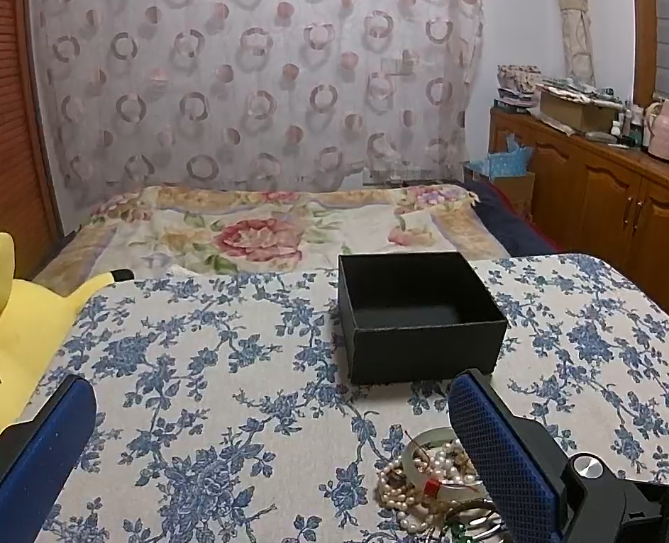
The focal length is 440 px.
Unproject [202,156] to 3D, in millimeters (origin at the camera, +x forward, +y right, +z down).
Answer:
(2101, -665, -590)

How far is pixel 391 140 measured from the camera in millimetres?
2236

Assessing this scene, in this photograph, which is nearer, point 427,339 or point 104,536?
point 104,536

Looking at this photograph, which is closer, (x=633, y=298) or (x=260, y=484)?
(x=260, y=484)

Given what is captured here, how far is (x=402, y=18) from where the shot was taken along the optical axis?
76.20 inches

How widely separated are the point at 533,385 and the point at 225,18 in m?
2.080

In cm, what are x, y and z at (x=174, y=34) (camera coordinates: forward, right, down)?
(178.1, -74.5, -115.2)

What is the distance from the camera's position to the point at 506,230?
4.363ft

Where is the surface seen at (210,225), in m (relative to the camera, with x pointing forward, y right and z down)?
(1.340, -0.392, -0.147)

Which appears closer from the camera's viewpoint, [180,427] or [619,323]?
[180,427]

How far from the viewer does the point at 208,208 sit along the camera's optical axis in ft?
4.677

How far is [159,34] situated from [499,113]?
72.42 inches

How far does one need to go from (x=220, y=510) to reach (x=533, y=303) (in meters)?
0.389

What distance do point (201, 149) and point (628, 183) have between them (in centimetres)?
196.5

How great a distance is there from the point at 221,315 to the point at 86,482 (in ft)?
0.745

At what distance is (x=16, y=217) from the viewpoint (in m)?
0.946

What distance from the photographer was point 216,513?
238mm

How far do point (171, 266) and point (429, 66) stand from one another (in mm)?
1760

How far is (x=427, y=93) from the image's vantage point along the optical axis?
213.3cm

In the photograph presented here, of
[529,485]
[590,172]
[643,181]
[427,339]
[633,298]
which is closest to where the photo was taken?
[529,485]

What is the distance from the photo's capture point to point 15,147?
0.931 m

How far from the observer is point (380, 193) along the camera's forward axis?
1.561 m

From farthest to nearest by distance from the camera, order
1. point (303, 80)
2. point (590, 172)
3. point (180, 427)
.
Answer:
point (303, 80), point (590, 172), point (180, 427)
